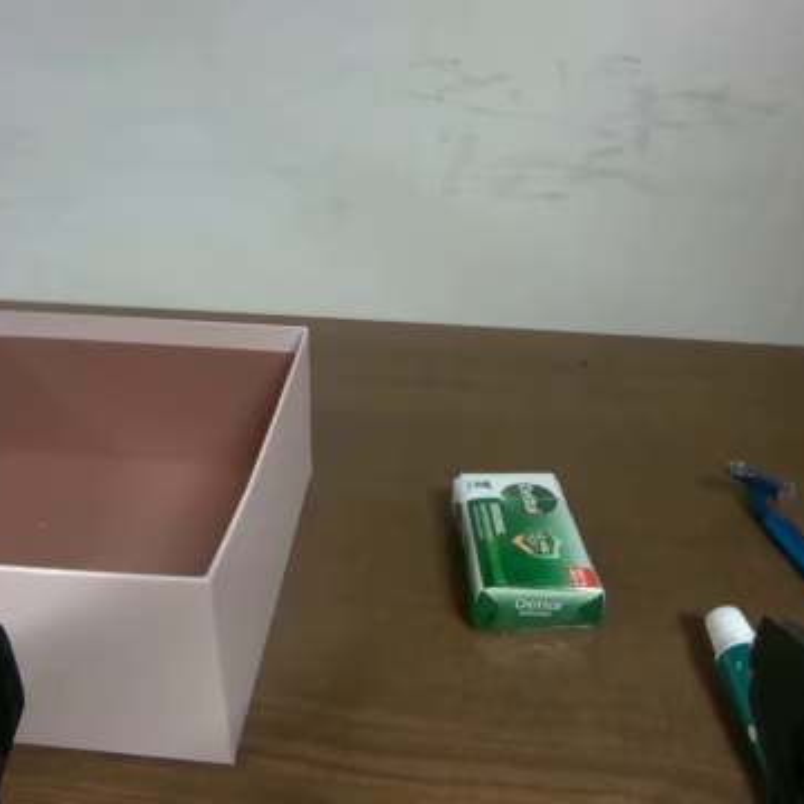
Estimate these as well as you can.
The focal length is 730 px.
Operator: Counting pixel columns from the left edge, does the green soap pack come after the middle column?
Robot: yes
Operator: Scanning sideways across the image, starting from which edge, left or right, would the green soap pack turn up later?
Robot: left
